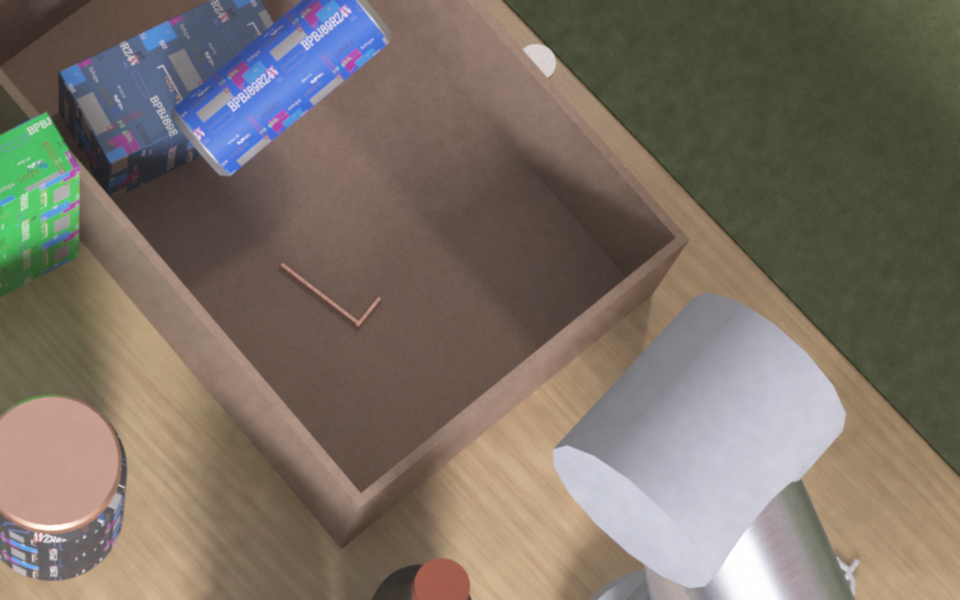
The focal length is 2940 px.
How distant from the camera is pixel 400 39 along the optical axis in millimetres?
1901

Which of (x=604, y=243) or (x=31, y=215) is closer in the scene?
(x=31, y=215)

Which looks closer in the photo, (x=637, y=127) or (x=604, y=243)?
(x=604, y=243)

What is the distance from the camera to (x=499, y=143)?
1.890 m

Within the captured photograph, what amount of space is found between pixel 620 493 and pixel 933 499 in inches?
20.57

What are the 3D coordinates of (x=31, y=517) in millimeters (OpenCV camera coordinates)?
(-251, 121, 1642)

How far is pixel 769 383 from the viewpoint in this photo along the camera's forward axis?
54.71 inches

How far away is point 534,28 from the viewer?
266.6 centimetres

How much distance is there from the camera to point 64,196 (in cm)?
170.3

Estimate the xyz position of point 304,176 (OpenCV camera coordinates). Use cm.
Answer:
(-11.2, -7.8, 186.6)

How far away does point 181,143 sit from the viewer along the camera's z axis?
181.3 cm

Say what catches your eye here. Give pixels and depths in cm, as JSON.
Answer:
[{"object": "hex key", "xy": [331, 302], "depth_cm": 184.1}, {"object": "jar", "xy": [59, 487], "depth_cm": 164.9}]

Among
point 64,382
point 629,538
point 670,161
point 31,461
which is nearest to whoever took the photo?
point 629,538

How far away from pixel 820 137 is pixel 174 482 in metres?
0.762

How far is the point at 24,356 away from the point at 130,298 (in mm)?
75

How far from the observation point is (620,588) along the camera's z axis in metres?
1.785

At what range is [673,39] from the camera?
8.035 feet

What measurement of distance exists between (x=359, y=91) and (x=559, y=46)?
78.3 cm
